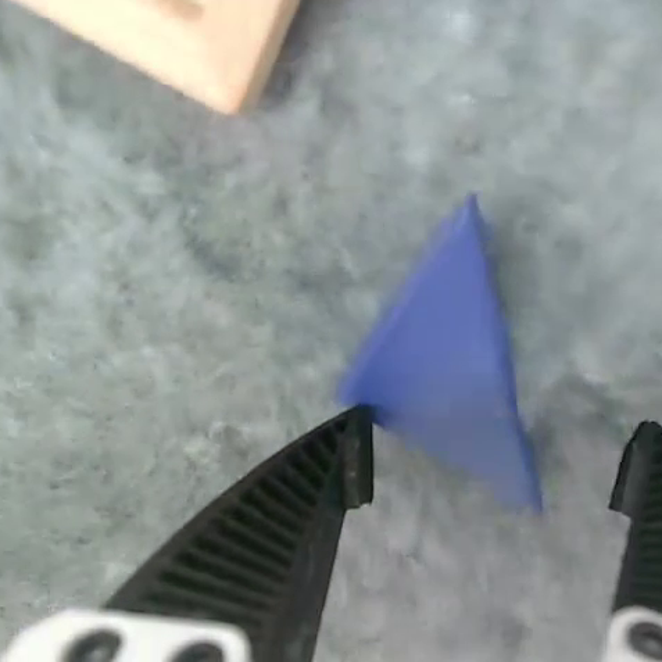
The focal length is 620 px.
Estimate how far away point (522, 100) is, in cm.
10.1
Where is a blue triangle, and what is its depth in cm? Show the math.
Position in the image: (430, 369)
Opposite edges: (340, 388), (508, 352)
Apparent span = √((508 − 340)² + (388 − 352)²) = 172 px
Physical span ≈ 3.5 cm
Depth = focal length × physical span / apparent span = 620 × 3.5 / 172 = 12.6 cm
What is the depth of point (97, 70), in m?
0.104
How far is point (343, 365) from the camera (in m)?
0.126
